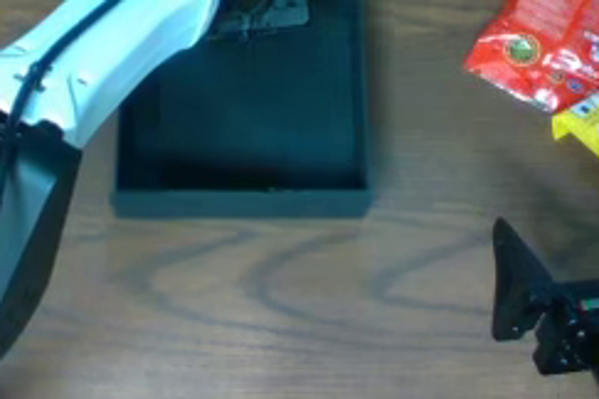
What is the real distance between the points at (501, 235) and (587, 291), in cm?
7.8
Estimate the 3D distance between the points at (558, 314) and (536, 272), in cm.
2.9
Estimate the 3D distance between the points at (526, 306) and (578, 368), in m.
0.069
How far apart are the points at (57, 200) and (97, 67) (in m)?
0.075
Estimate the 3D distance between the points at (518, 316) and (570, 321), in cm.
3.4
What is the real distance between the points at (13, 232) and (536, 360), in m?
0.391
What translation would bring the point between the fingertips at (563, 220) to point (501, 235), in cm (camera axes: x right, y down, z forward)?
-4.8, 0.7, -2.3
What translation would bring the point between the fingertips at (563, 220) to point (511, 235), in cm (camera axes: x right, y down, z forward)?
-4.5, 0.6, -3.5
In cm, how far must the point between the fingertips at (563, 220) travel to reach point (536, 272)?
8.9
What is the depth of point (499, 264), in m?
0.760
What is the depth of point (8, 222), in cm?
48.7
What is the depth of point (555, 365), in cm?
72.1
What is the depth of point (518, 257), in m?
0.723
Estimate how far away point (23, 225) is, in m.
0.485
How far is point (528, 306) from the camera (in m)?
0.701
